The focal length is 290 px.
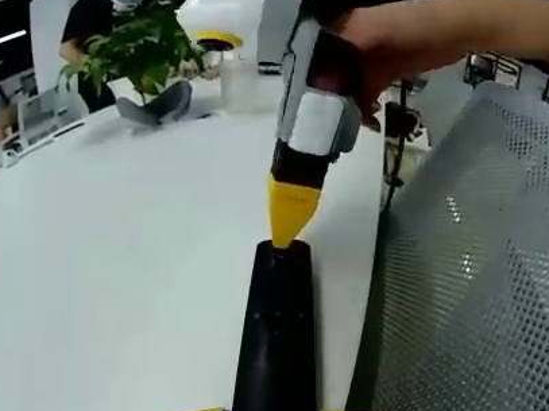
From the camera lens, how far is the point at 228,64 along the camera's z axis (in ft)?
1.75

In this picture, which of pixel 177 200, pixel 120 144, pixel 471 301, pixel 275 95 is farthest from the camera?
pixel 275 95

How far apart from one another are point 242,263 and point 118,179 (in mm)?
251

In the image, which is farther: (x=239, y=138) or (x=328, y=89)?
(x=239, y=138)

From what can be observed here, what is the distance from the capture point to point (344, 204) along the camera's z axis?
0.27m

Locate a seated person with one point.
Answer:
(108, 18)

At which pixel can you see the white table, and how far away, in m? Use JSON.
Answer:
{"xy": [73, 271], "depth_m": 0.196}

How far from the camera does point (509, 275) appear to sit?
0.10m

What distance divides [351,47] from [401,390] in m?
0.19

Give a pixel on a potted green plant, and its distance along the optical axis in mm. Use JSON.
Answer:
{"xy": [142, 54], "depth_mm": 531}

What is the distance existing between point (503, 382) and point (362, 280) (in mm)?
118

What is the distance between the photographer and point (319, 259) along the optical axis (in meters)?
0.20

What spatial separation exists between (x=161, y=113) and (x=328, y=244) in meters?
0.54

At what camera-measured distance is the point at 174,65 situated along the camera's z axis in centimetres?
58.6

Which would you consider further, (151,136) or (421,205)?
(151,136)

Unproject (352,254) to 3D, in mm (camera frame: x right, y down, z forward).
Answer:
(59, 35, 208)

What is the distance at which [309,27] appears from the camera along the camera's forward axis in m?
0.12

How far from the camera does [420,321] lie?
0.14 metres

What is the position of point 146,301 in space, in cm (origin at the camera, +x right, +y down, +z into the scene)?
(-8.7, 6.1, 17.0)

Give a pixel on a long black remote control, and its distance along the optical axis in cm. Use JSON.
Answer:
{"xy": [277, 352], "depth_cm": 11.8}

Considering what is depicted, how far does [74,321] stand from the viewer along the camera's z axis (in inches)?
5.99
